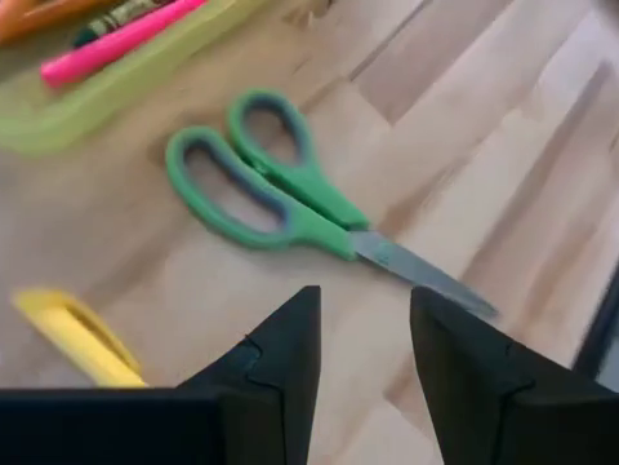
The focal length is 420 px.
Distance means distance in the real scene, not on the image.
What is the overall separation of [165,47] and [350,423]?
194 millimetres

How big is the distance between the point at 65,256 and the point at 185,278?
0.158 feet

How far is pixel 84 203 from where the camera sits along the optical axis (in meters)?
0.184

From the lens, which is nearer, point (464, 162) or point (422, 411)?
point (422, 411)

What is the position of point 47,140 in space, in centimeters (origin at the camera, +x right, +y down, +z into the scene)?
(-10.7, -3.8, 17.6)

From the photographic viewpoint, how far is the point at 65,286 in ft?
0.574

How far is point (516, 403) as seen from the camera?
0.055m

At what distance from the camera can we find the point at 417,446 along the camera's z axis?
0.679 ft

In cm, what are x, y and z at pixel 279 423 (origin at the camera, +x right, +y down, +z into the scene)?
(-0.4, 2.8, 6.1)

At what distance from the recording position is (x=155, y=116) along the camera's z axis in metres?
0.203

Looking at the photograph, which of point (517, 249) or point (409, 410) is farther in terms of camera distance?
point (517, 249)

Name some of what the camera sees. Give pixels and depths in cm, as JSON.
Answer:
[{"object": "scissors", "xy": [279, 194], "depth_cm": 20.7}]

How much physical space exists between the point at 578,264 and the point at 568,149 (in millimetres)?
86

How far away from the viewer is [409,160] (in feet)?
0.805

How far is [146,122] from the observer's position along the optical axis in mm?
201

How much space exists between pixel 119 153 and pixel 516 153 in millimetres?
242

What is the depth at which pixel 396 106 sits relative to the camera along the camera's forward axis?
251mm

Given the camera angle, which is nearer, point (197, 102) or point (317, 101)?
point (197, 102)
